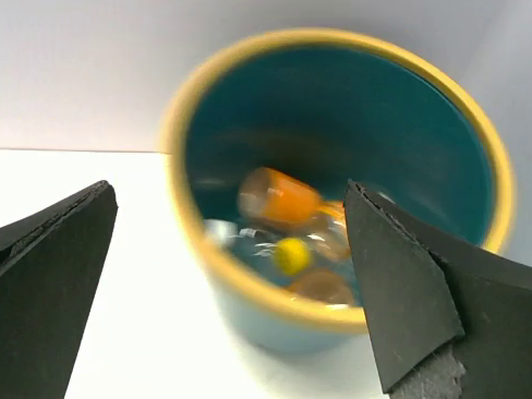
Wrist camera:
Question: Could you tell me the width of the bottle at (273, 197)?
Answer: 57 millimetres.

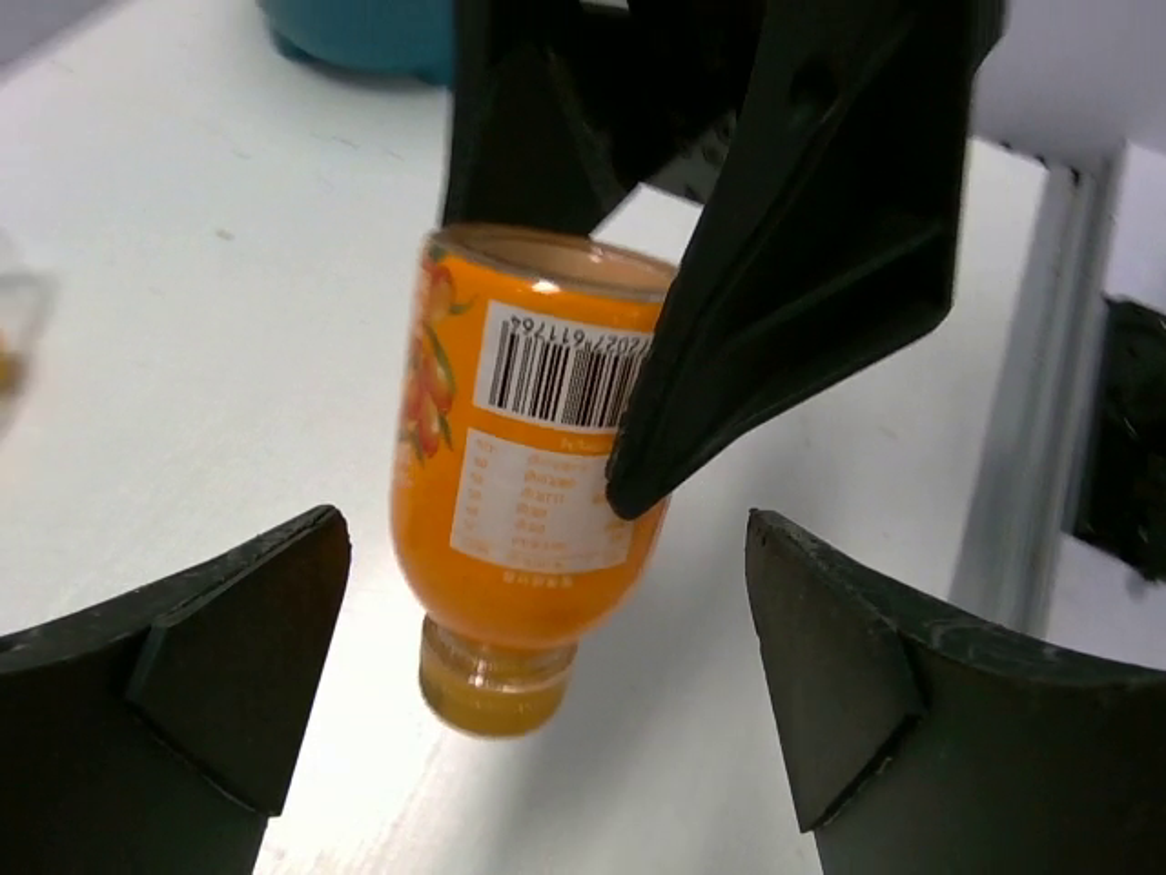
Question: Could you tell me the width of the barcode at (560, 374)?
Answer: 19 millimetres.

